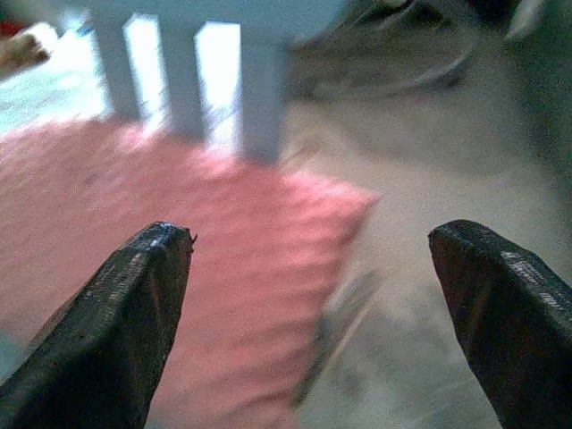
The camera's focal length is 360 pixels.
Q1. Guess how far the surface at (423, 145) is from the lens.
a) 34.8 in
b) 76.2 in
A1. a

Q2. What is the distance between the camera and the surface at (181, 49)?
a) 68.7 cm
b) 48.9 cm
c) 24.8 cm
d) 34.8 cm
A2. d

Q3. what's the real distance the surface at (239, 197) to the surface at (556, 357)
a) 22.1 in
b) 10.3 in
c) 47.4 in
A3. b

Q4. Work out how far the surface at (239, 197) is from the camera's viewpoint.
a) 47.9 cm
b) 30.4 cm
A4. b

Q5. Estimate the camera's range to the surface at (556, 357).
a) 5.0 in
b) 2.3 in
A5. b

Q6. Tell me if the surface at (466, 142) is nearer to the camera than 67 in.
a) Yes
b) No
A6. a

